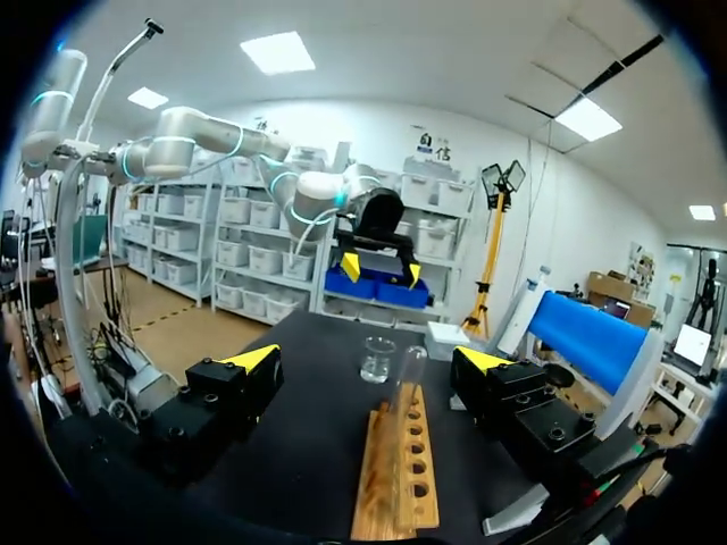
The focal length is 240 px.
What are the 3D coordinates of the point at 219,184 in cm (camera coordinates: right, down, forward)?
(-162.2, -88.5, 215.3)

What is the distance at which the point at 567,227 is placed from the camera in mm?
2165

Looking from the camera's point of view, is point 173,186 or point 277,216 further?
point 173,186

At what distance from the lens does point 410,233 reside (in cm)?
190.7

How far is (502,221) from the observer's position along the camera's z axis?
226.2 centimetres

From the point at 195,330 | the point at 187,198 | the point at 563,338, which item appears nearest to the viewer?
the point at 563,338

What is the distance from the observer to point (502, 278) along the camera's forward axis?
2321 millimetres

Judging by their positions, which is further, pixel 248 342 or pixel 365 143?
pixel 365 143

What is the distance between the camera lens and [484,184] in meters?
2.01

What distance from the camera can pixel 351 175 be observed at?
54.4 centimetres

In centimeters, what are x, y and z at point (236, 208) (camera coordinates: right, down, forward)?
(-122.0, -53.0, 194.7)

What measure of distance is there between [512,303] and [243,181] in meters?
2.38

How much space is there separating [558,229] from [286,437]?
3146mm

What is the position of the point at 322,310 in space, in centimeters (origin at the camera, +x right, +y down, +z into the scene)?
(-40.0, 39.0, 202.7)

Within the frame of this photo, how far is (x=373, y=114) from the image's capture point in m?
2.26

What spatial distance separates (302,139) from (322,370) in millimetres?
2601

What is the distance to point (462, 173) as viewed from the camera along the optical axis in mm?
2255

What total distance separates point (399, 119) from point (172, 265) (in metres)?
3.18

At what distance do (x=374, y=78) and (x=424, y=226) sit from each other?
5.215ft

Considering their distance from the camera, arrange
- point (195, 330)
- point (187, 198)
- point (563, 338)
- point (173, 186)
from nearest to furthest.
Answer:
1. point (563, 338)
2. point (195, 330)
3. point (187, 198)
4. point (173, 186)

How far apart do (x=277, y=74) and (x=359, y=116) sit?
1.06 metres

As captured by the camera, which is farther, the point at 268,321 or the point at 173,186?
the point at 173,186

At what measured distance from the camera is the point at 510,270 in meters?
2.31
